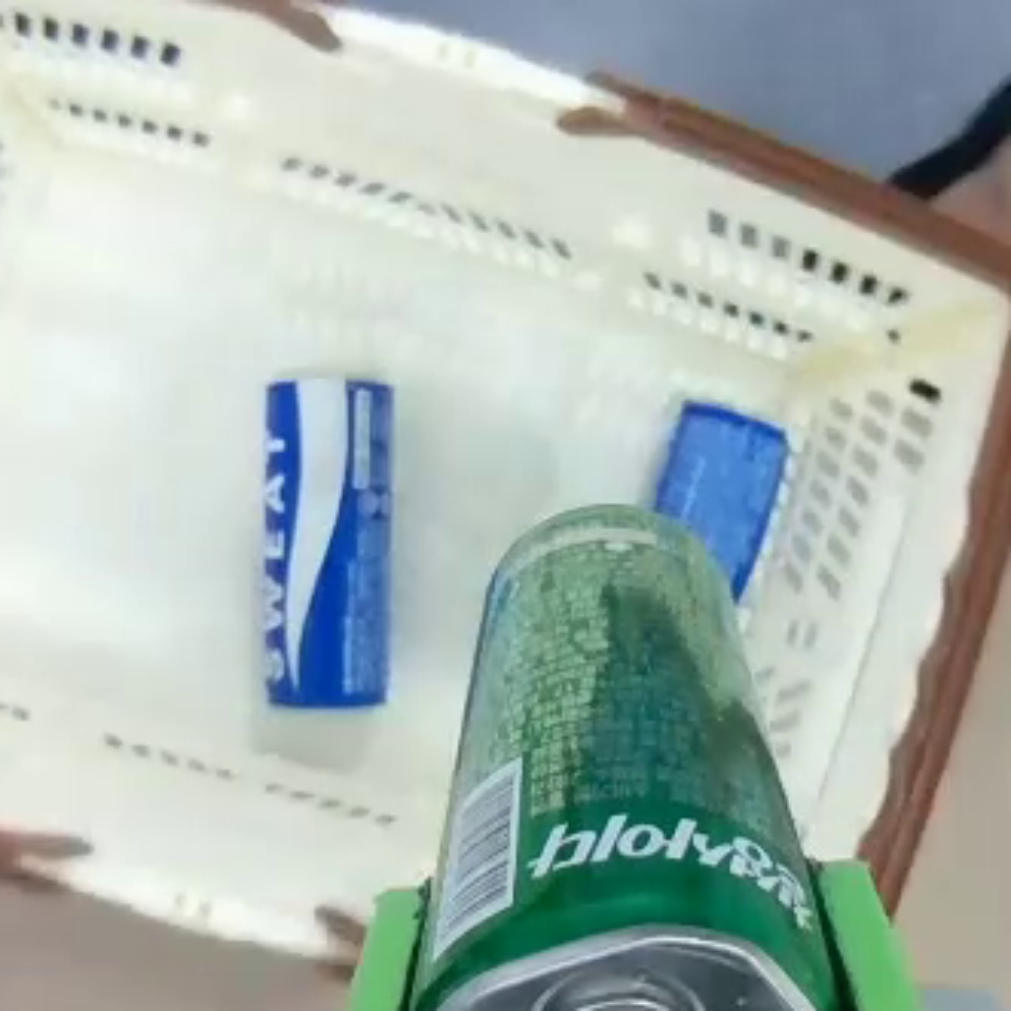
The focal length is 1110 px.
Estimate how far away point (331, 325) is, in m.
0.464
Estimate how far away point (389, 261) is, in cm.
46.5
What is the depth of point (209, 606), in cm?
46.6
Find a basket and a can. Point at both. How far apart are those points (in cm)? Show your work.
Basket: pixel (80, 181), depth ≈ 43.7 cm
Can: pixel (331, 426), depth ≈ 41.7 cm
Difference in the image plane ≈ 17.8 cm
Depth difference = 43.7 - 41.7 = 2.0 cm
Total distance = √(difference in the image plane² + depth difference²) = √(17.8² + 2.0²) = 17.9 cm
